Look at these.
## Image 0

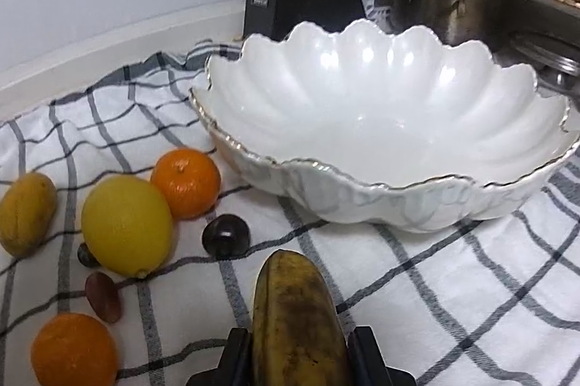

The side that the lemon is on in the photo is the left.
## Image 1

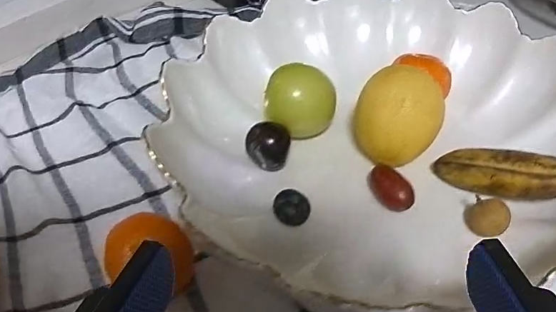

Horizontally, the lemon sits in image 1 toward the right.
